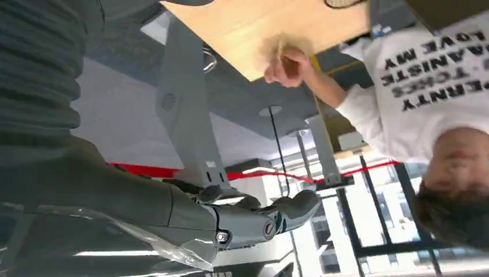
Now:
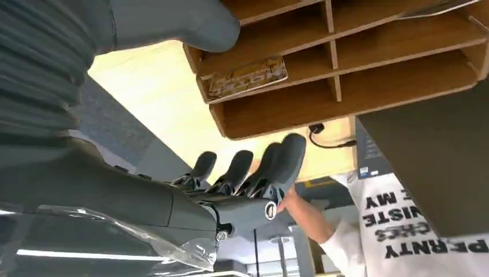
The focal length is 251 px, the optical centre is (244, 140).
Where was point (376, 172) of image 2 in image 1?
[389, 28]
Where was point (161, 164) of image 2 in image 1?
[178, 74]
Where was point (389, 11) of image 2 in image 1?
out of view
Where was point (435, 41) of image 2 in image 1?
out of view
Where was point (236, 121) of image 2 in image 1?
out of view
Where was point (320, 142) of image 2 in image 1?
[334, 4]
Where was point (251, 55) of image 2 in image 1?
out of view
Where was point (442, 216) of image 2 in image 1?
[439, 14]
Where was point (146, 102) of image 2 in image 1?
out of view
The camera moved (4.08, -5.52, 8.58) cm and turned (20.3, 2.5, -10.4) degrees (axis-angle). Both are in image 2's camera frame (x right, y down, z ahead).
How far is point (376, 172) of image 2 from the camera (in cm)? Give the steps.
Same point in image 1: (389, 28)
Lens distortion: small
With the camera's turn undone = (389, 28) rotated by (-20.3, -2.5, 10.4) degrees = (374, 148)
Parallax in y = 148 − 172 = -24 px
Pixels from centre = 148 − 140 = 8 px
Depth = (focal length × move down − pixels from centre × move ahead) / parallax = (251 × (-5.52) − 8 × 8.58) / (-24) = (-1385.52 − 68.64) / (-24) = -1454.16 / (-24) = 60.6 cm
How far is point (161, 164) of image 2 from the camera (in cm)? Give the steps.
Same point in image 1: (178, 74)
Lens distortion: small
With the camera's turn undone = (178, 74) rotated by (-20.3, -2.5, 10.4) degrees = (174, 152)
Parallax in x = 174 − 161 = 13 px
Pixels from centre = 174 − 244 = -70 px
Depth = (focal length × move right − pixels from centre × move ahead) / parallax = (251 × 4.08 − (-70) × 8.58) / 13 = (1024.08 − (-600.6)) / 13 = 1624.68 / 13 = 125.0 cm
